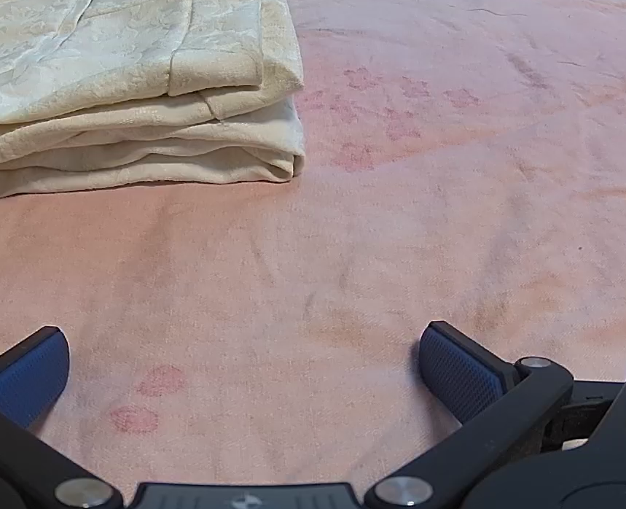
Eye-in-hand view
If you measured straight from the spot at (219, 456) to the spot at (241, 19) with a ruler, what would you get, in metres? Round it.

About 0.17 metres apart.

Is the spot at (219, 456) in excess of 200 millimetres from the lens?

No.

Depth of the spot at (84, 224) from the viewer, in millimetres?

That's 184 millimetres.

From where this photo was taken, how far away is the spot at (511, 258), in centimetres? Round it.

About 19 centimetres from the camera.

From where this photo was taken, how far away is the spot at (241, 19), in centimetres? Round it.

Close to 21 centimetres.

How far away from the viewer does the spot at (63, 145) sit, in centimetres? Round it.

Roughly 18 centimetres from the viewpoint.

